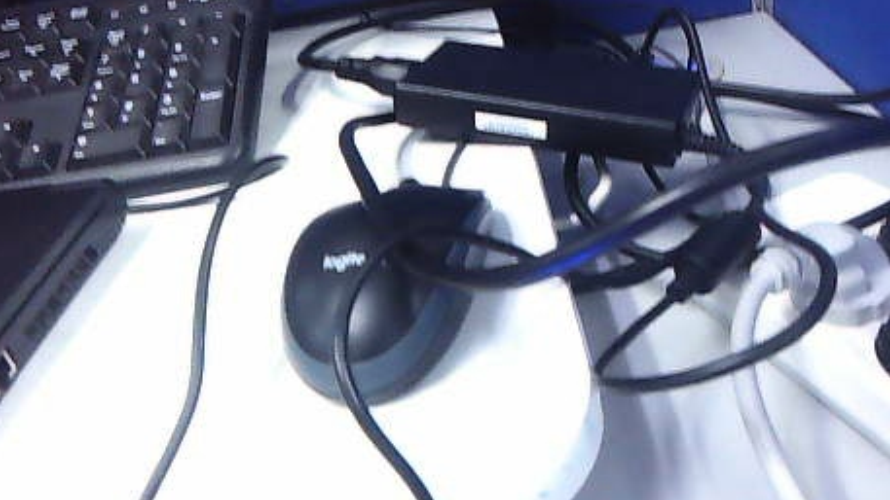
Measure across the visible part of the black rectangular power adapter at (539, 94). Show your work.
Physical size ≈ 13.9 cm
Endpoints: (397, 76), (697, 115)
Size in pixels = √((697 - 397)² + (115 - 76)²) = 303 px
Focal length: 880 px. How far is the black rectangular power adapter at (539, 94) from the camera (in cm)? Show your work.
Distance from the camera = focal length · physical size / size in pixels = 880 · 13.9 / 303 = 40.4 cm
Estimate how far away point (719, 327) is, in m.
0.355
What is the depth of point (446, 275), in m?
0.234
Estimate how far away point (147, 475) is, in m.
0.255
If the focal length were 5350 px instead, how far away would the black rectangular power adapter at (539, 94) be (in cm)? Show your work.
Distance from the camera = focal length · physical size / size in pixels = 5350 · 13.9 / 303 = 245.4 cm
